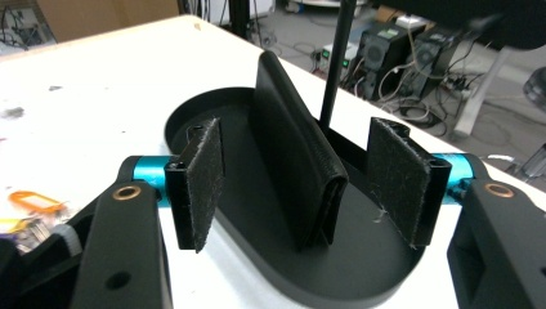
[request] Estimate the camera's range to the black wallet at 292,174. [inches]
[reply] Roughly 9.2 in.
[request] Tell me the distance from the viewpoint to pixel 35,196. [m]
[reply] Roughly 0.265 m.
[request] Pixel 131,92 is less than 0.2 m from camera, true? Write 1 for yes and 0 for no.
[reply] 0
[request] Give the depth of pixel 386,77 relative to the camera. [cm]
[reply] Roughly 155.0 cm.
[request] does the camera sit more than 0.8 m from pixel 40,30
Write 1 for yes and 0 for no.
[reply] 1
